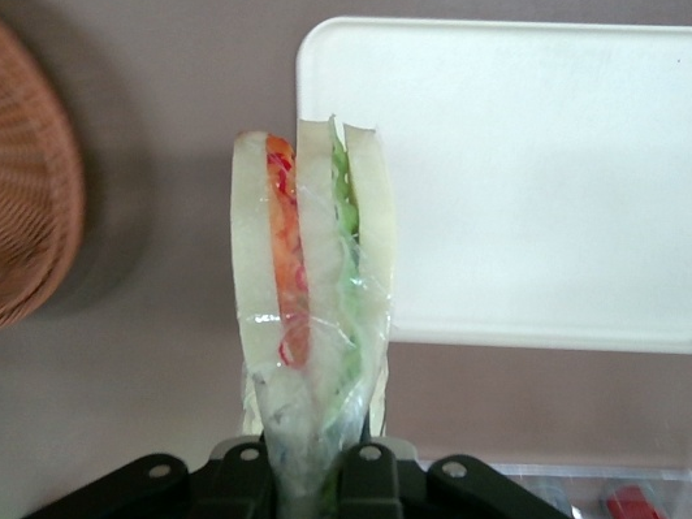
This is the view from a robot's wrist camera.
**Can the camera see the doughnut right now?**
no

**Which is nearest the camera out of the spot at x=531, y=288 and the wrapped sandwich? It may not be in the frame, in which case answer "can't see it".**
the wrapped sandwich

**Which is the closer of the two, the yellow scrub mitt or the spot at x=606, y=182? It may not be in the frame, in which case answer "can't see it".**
can't see it

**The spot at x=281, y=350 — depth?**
approx. 5.3 inches

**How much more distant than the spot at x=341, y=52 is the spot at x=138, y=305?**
approx. 3.9 inches

